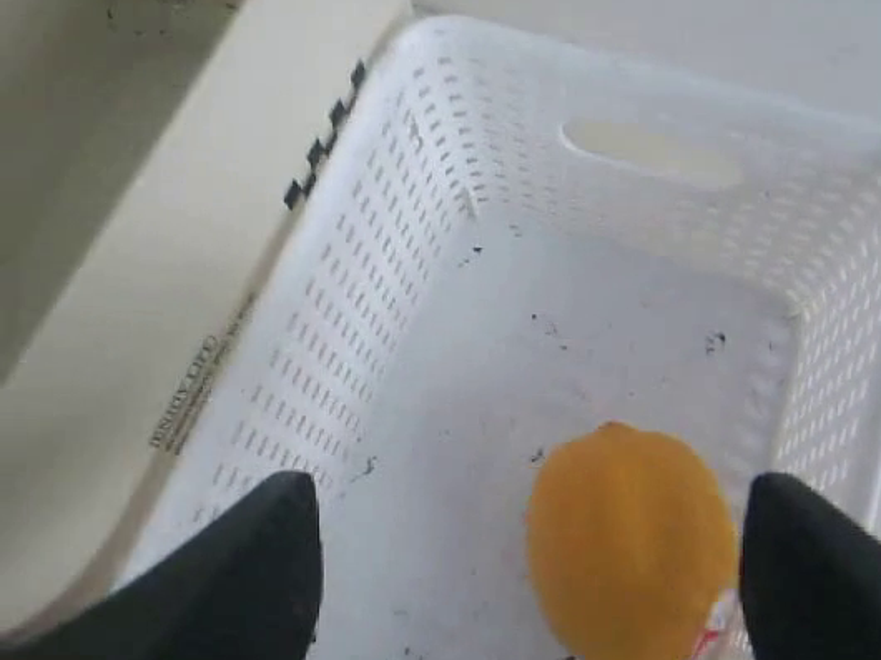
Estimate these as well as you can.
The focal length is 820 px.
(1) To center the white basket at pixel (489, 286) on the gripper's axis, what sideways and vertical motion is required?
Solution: Left 1.1 cm / down 2.4 cm.
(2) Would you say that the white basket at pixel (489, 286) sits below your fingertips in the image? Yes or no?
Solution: No.
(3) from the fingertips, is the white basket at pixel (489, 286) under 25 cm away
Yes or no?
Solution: Yes.
